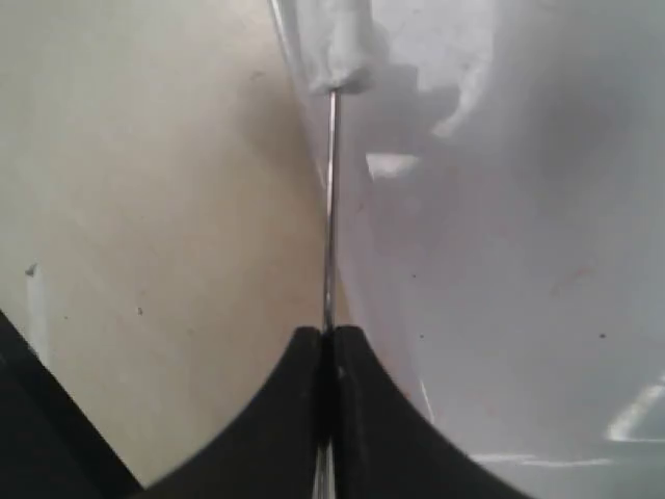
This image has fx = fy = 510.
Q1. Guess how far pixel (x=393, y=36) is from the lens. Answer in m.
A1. 0.195

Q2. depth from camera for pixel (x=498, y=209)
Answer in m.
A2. 0.177

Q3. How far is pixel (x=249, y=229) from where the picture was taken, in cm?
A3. 23.9

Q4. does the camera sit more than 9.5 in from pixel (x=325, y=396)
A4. No

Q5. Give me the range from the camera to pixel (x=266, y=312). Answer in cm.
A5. 23.6

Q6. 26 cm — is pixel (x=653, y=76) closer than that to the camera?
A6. Yes

